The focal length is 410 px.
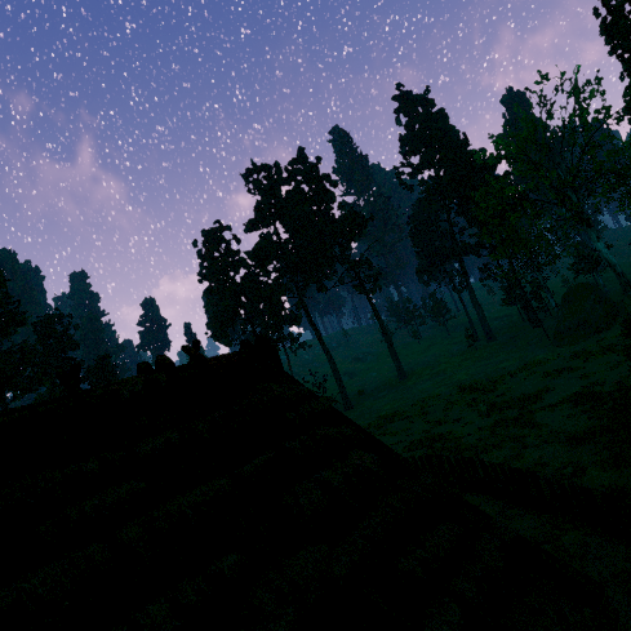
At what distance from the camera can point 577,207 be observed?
3723cm

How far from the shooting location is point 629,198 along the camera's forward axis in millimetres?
50137

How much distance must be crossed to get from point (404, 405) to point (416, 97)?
49.4 m

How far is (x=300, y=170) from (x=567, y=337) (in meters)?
43.4

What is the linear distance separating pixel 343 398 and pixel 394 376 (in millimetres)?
11927

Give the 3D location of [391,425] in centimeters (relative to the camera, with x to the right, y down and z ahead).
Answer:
(620, 862, 3244)

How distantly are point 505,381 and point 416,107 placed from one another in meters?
53.8

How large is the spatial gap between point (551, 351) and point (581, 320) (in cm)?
405

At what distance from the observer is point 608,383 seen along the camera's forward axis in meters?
20.6

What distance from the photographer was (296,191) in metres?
61.6

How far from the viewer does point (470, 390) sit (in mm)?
33124

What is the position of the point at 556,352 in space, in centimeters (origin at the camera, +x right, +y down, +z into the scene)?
(2164, 336, 3526)

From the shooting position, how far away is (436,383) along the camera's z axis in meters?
43.7

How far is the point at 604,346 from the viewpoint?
30.2 metres

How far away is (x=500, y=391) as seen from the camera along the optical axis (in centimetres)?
2961

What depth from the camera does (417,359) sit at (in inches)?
2691

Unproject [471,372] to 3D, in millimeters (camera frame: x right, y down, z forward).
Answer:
(16470, 5917, 41988)
